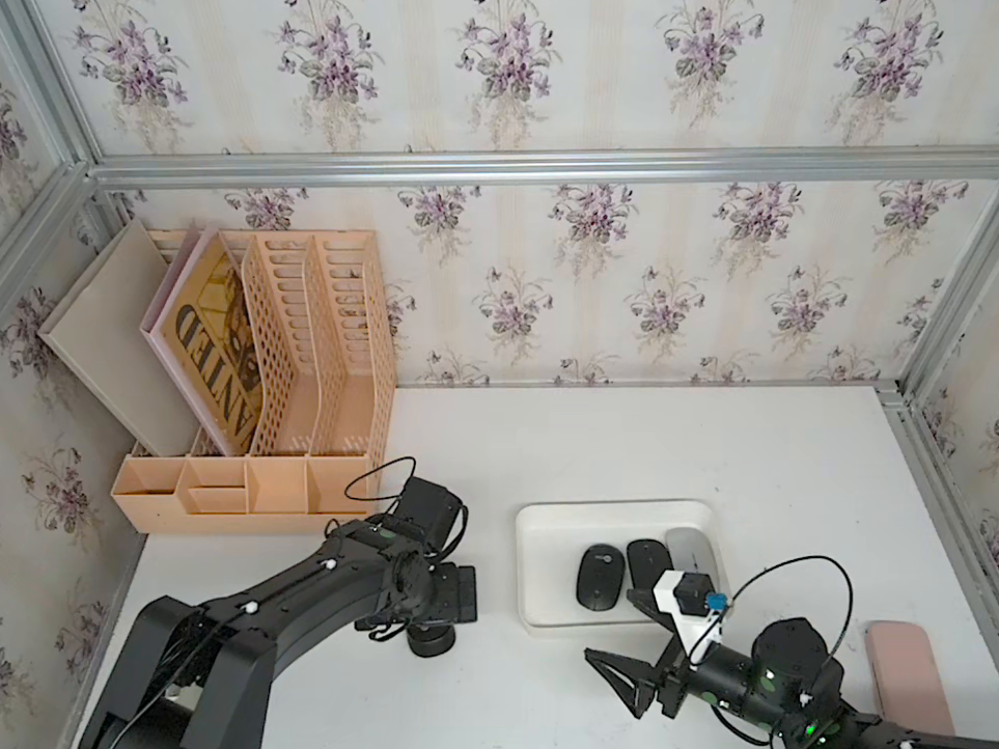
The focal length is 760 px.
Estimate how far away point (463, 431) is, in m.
1.177
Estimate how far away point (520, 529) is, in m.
1.028
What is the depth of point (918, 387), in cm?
124.8
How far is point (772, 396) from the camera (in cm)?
123.7
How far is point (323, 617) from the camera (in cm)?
56.6
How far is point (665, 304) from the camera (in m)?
1.173
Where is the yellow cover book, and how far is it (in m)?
(205, 331), 0.966 m
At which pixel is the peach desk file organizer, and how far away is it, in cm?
(247, 379), 106.6 cm
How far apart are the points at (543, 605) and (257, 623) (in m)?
0.517
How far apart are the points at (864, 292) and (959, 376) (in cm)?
20.1
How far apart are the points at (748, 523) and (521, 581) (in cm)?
33.4
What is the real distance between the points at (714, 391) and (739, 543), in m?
0.310
